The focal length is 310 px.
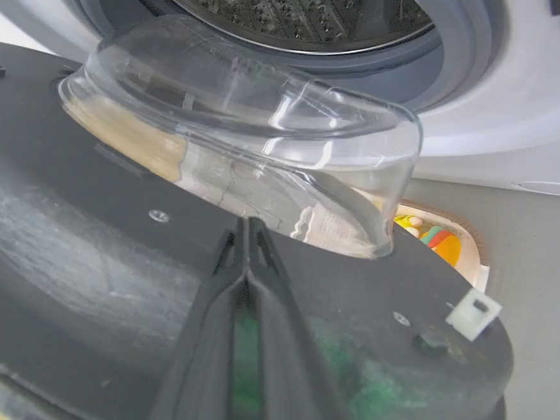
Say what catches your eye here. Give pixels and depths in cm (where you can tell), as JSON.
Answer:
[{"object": "bowl", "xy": [248, 129]}, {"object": "steel drum", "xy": [292, 8], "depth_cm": 54.7}]

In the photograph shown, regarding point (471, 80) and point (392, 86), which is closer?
point (471, 80)

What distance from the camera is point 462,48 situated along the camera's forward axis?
196mm

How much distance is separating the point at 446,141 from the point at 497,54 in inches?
6.66

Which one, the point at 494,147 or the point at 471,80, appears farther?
the point at 494,147

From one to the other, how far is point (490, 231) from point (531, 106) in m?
0.378

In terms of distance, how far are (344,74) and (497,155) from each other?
0.609 ft

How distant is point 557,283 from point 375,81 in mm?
427

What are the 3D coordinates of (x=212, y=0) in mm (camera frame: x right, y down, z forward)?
(-112, -347, 504)

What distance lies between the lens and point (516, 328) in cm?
52.8

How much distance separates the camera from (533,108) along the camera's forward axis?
247 millimetres

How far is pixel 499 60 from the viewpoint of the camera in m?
0.202

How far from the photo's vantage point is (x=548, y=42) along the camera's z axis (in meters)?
0.174

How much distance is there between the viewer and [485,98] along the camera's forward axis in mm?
253

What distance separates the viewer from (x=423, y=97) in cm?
27.7

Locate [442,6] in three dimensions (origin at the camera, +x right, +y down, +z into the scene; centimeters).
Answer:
(8.2, -10.3, 16.6)

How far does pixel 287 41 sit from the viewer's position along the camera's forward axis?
48.2cm
